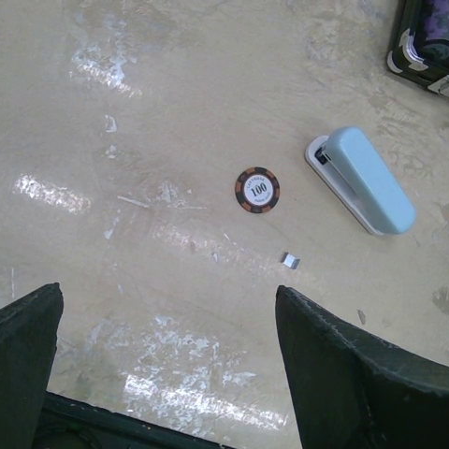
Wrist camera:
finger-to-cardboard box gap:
No cardboard box visible.
